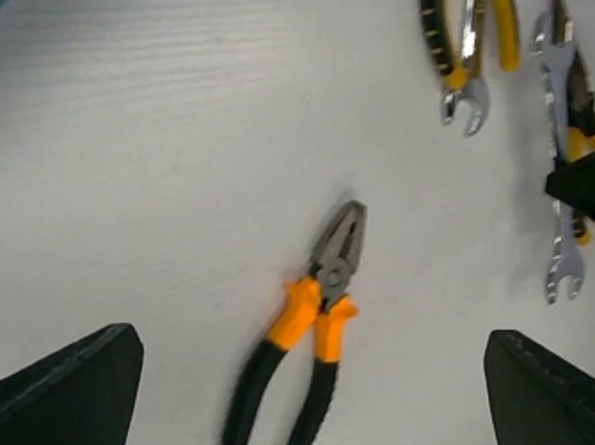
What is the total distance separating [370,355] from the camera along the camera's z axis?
38.8cm

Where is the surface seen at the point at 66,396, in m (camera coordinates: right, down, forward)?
(-0.036, 0.028, 0.110)

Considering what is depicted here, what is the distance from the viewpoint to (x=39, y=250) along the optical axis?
0.938 ft

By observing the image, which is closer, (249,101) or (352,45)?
(249,101)

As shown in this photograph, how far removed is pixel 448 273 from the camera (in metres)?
0.413

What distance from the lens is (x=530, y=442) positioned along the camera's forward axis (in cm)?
11.6

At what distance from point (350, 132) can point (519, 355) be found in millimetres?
246

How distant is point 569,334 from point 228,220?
29.0 cm

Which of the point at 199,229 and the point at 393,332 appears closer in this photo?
the point at 199,229

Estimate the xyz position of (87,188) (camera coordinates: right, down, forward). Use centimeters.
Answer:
(-8.6, -1.4, 29.3)

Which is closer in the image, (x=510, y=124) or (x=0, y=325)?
(x=0, y=325)

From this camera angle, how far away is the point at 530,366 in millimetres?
118

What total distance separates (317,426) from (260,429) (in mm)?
30

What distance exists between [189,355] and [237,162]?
0.094 m

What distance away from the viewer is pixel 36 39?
0.275m

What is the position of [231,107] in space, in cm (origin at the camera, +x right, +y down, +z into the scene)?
(-2.9, -5.2, 32.3)

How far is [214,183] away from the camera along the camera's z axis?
12.71 inches

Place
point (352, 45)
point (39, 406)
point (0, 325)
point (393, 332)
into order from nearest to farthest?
point (39, 406), point (0, 325), point (352, 45), point (393, 332)

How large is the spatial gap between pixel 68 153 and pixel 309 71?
0.398 feet

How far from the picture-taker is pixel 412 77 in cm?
37.7

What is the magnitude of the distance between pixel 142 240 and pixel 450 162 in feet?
0.612

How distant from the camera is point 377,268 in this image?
1.256ft

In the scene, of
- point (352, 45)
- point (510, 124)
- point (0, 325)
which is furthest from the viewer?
point (510, 124)
